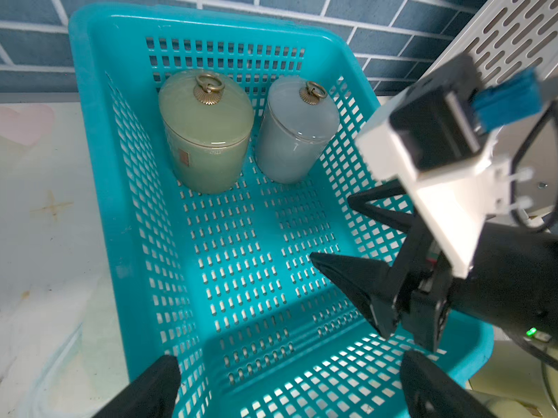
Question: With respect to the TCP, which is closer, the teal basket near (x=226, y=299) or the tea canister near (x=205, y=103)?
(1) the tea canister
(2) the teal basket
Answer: 2

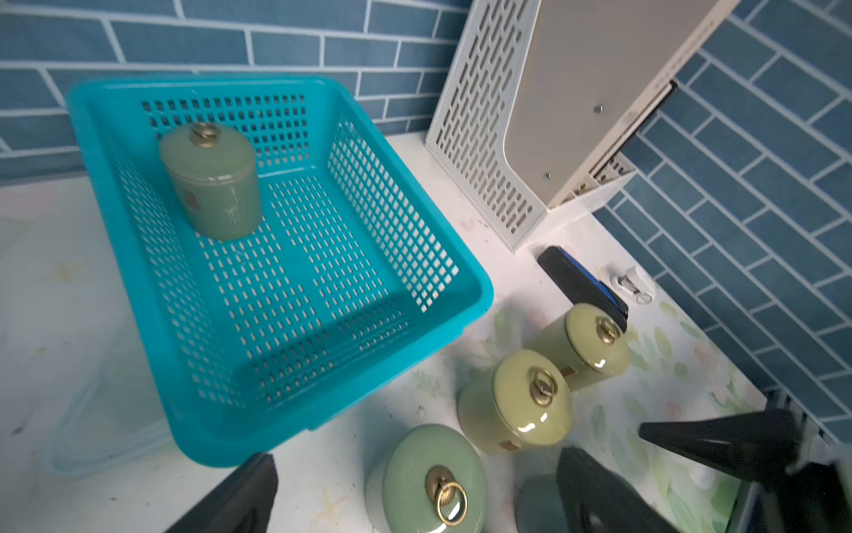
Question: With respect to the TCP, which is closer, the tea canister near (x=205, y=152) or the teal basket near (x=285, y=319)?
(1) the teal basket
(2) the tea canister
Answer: 1

